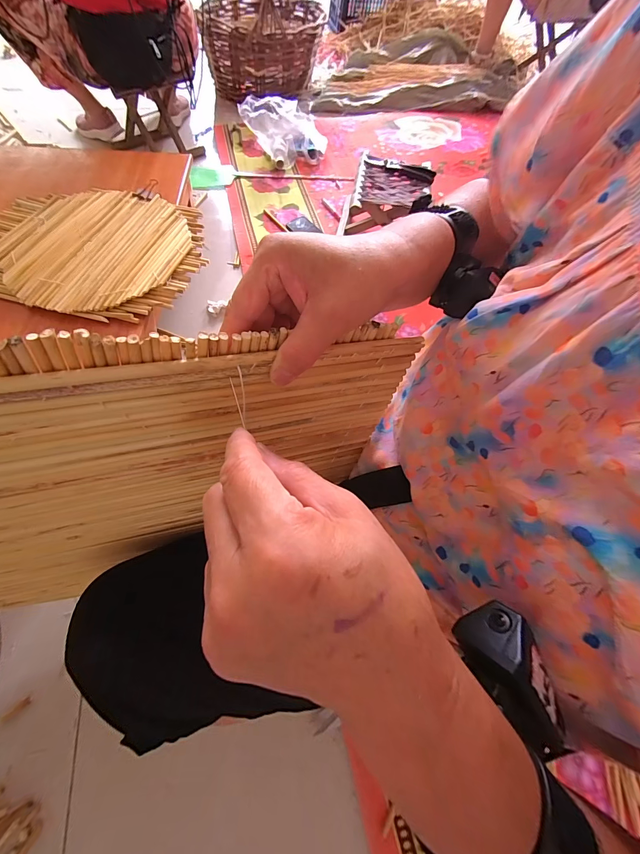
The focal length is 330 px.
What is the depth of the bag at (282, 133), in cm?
117.4
